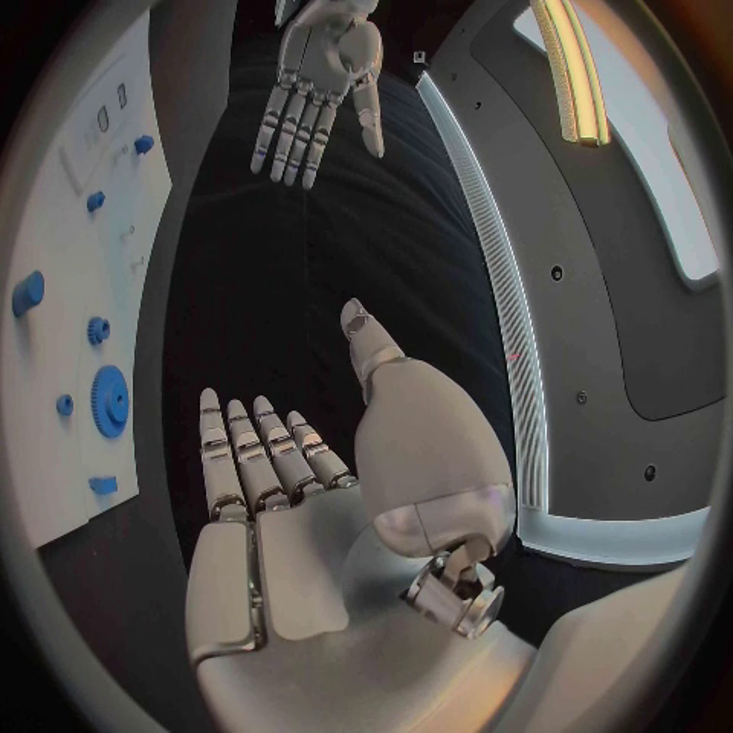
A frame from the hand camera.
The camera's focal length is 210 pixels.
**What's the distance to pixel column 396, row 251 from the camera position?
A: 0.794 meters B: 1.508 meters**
A

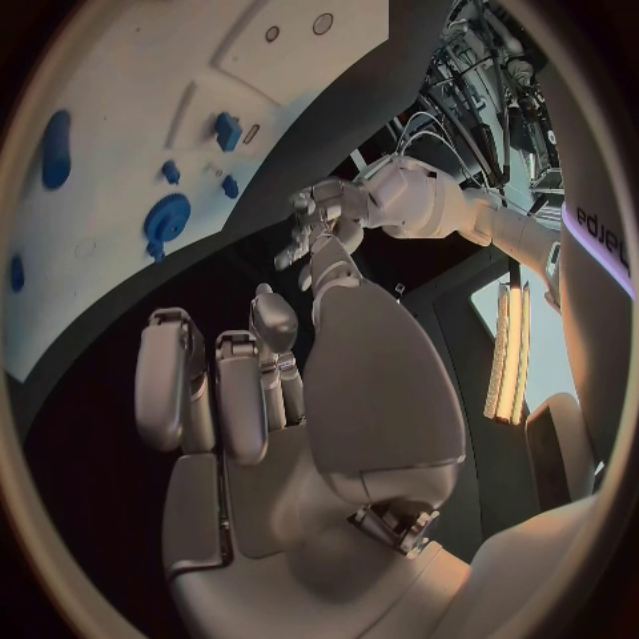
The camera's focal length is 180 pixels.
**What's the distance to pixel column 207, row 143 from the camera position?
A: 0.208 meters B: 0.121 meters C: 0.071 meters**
B

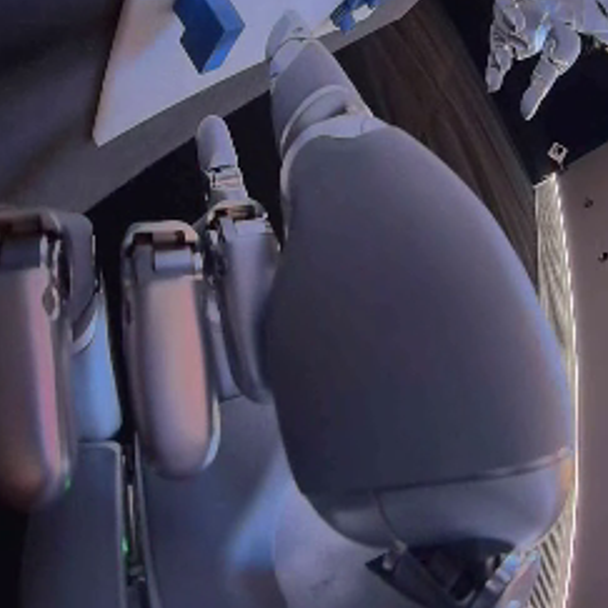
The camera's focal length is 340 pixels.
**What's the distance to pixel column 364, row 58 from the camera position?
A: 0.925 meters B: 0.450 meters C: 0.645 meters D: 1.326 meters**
A

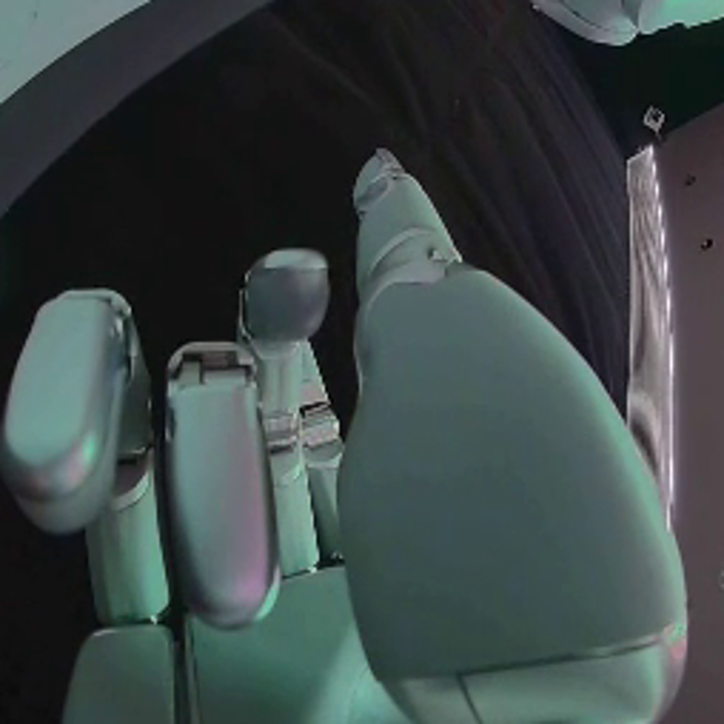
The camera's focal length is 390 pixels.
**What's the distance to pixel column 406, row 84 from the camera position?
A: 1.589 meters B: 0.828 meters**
B

